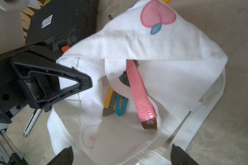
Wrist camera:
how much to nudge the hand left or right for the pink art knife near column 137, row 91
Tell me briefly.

3.5 cm to the right, roughly.

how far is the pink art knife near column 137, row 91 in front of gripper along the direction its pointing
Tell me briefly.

15.4 cm forward.

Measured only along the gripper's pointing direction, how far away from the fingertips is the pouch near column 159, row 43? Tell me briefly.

Roughly 5.3 cm.

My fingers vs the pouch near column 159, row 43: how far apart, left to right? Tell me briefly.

Best guess: 3.7 cm to the right.

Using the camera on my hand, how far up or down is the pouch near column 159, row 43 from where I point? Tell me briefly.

It's 7.8 cm up.

